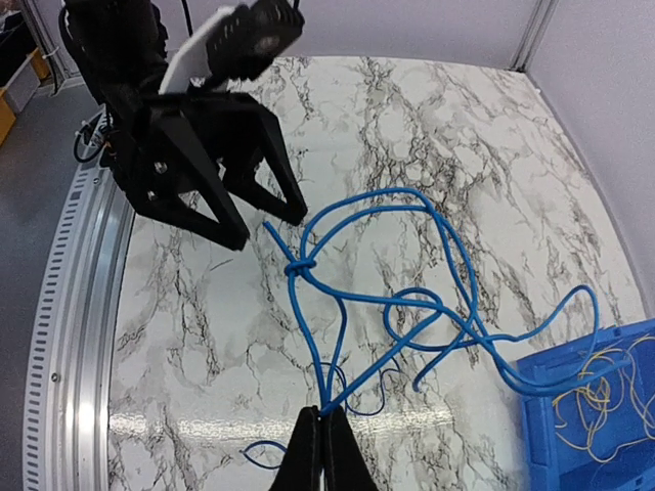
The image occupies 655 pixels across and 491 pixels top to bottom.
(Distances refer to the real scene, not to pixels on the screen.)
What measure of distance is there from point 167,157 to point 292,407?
0.821 ft

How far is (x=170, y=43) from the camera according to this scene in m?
0.593

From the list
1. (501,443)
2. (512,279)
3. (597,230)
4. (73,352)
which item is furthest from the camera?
(597,230)

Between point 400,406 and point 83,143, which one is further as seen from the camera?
point 83,143

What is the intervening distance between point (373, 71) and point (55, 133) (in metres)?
0.582

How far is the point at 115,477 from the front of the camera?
0.260 meters

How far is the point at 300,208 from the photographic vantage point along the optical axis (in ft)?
0.731

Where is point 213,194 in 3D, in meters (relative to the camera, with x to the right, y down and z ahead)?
(-0.054, -0.025, 0.175)

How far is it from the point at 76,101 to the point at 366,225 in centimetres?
59.5

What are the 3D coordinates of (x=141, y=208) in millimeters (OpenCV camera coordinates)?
(-108, -21, 196)

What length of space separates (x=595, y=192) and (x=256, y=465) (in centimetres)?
61.9

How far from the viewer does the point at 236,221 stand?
0.587 feet

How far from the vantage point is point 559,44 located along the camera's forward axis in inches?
20.30

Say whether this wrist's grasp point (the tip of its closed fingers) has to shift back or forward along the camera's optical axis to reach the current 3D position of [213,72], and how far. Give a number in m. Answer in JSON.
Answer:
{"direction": "forward", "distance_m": 0.087}

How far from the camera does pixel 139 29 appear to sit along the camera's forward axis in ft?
0.598

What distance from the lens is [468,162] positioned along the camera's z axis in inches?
18.44

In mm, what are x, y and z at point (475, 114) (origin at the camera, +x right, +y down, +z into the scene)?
(261, -216, 524)

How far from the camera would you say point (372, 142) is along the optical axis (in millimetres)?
477

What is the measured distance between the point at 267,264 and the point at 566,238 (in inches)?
15.95

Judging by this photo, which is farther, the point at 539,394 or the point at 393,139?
the point at 393,139

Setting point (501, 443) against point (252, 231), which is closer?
point (501, 443)

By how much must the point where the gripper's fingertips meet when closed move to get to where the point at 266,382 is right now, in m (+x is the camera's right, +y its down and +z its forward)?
(-0.052, 0.082, 0.228)

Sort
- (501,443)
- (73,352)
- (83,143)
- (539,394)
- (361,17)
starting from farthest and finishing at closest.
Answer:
1. (361,17)
2. (83,143)
3. (73,352)
4. (501,443)
5. (539,394)

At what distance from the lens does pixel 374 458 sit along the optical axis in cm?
28.7

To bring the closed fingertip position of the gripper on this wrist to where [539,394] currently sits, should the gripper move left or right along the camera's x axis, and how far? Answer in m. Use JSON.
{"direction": "right", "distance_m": 0.205}

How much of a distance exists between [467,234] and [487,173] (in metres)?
0.119

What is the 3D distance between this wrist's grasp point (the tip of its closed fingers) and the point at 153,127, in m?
0.161
